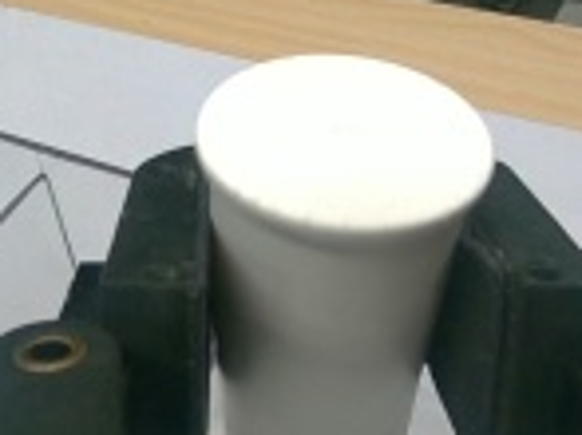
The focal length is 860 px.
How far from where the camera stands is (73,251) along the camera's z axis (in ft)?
0.522

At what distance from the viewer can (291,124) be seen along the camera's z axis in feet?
0.271

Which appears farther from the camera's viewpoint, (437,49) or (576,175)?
(437,49)

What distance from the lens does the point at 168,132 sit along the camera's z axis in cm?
31.1

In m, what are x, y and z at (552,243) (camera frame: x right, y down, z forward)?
(0.023, 0.002, 0.078)

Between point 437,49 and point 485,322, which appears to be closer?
point 485,322

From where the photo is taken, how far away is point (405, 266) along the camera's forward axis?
0.077 metres

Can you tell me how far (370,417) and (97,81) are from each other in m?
0.270

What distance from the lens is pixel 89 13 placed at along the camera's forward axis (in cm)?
40.8

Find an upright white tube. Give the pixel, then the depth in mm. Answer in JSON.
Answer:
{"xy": [334, 286], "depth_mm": 78}

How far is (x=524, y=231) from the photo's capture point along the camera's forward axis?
8.0cm

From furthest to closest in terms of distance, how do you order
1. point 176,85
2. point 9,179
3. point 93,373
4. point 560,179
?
point 176,85
point 560,179
point 9,179
point 93,373

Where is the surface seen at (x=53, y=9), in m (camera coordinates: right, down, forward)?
(-0.117, -0.102, 0.411)

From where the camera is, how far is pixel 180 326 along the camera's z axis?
0.232 ft

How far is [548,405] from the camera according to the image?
7.5 cm

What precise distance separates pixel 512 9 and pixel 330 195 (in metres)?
1.486
